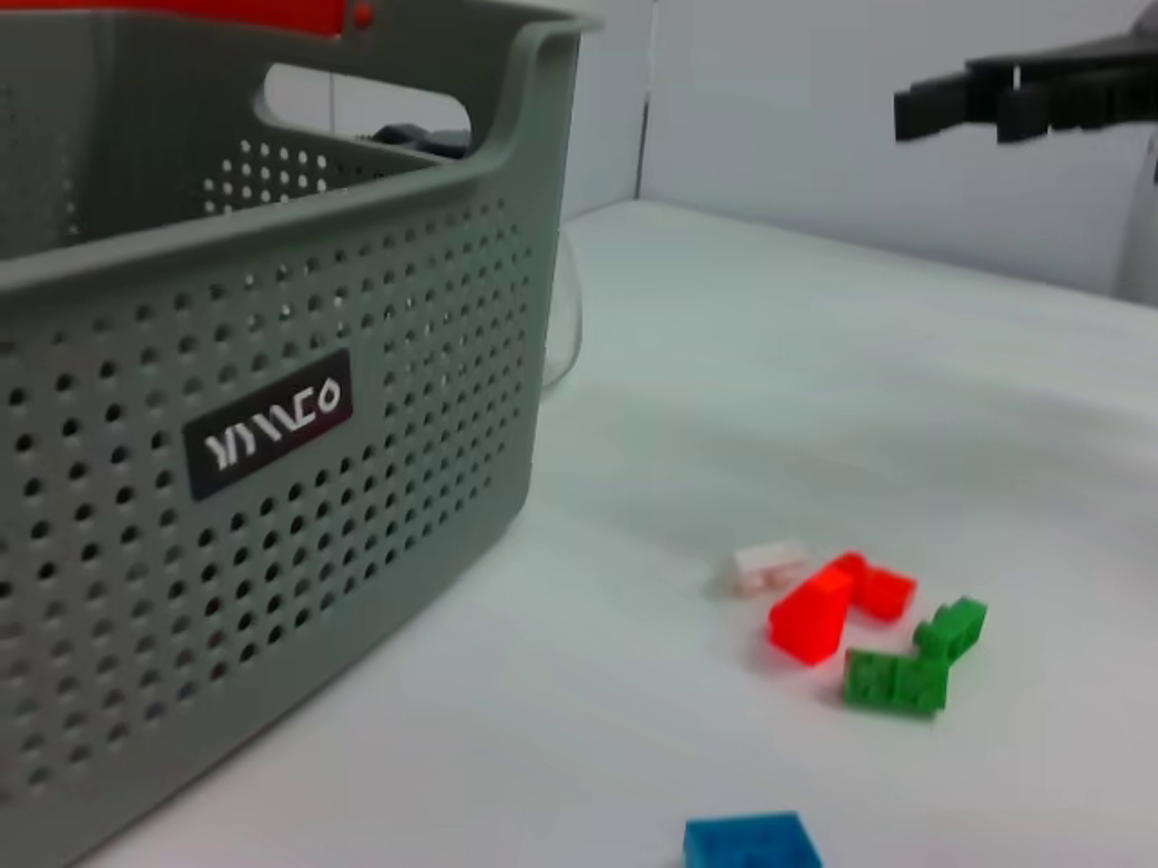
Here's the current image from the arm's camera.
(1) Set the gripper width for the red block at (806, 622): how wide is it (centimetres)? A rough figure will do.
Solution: Approx. 3cm
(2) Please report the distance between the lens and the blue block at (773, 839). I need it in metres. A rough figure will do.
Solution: Approx. 0.30m
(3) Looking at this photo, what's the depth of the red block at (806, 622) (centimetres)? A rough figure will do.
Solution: Approx. 38cm
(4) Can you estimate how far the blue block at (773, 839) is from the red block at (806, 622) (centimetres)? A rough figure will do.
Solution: Approx. 10cm
